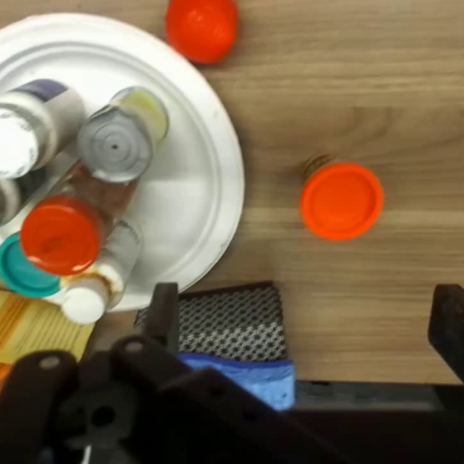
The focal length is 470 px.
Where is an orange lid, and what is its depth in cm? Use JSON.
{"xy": [343, 202], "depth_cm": 30.2}
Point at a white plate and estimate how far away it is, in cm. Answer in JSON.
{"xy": [196, 193], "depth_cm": 35.5}
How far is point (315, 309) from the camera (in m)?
0.402
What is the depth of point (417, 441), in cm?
8.7
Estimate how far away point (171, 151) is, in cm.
34.2
